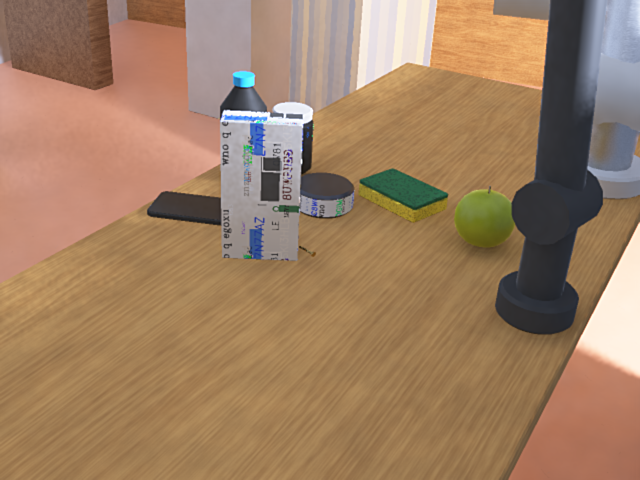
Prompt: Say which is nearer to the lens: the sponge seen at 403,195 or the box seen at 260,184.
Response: box

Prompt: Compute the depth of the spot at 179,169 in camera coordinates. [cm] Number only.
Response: 273.0

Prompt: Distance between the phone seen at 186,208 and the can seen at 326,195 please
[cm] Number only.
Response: 19.2

